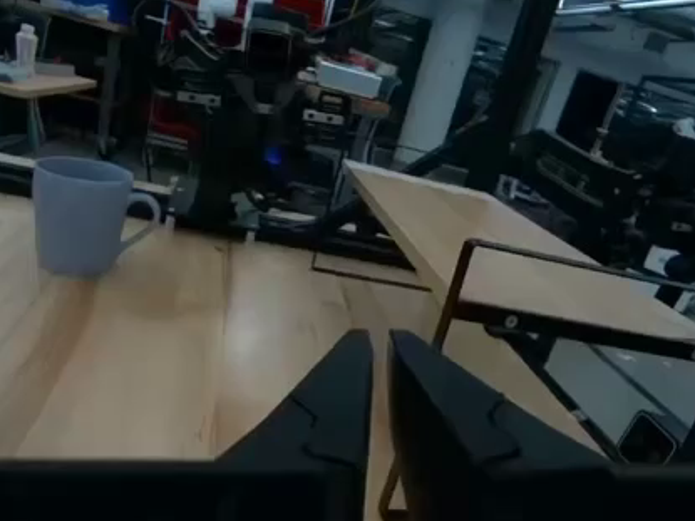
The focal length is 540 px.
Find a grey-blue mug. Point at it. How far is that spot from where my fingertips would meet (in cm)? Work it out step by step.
Where the fingertips would meet: at (389, 360), depth: about 11.0 cm
Grey-blue mug: at (81, 213), depth: about 50.5 cm
Ahead = object depth - fingertip depth = 50.5 - 11.0 = 39.5 cm
Right of the fingertips: about -25.1 cm
Down from the fingertips: about -6.8 cm
Distance = sqrt(ahead^2 + right^2 + down^2) = sqrt(39.5^2 + (-25.1)^2 + (-6.8)^2) = 47.3 cm
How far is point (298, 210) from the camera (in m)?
0.862
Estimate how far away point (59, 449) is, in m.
0.326
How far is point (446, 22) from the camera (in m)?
4.305
